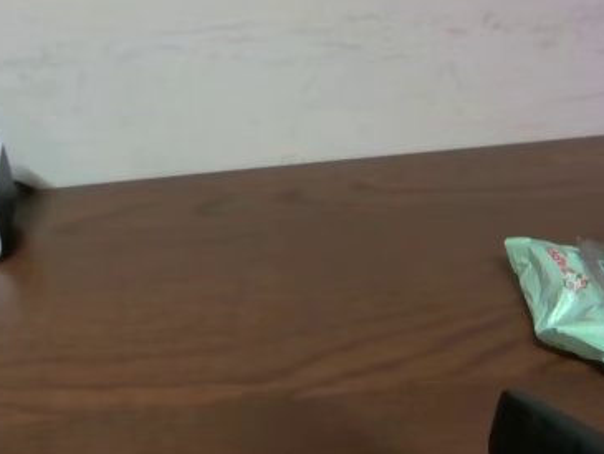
(1) What's the camera depth reading for the surface at <556, 441>? In centimeters, please. Just the number.
Solution: 8.4
(2) What's the distance from my viewpoint to the pale wall near <181, 40>? In centimeters, please. Just the number.
Solution: 52.7
(3) Depth estimate for the surface at <10, 304>, please. In centimeters, please. Just the number.
Solution: 39.1
(4) depth of the surface at <287, 294>
In centimeters, please. Just the number.
Solution: 40.7
(5) Depth reading at the surface at <113, 428>? In centimeters, please. Just the number.
Solution: 29.1
(6) Under 30 centimeters from the camera, the surface at <527, 224>?
Solution: nope
(7) In this photo, does the surface at <320, 408> lie less than 10 centimeters from the point the shot was taken from?
Solution: nope
(8) how about the surface at <374, 257>, is it farther than 30 centimeters from the camera
Solution: yep
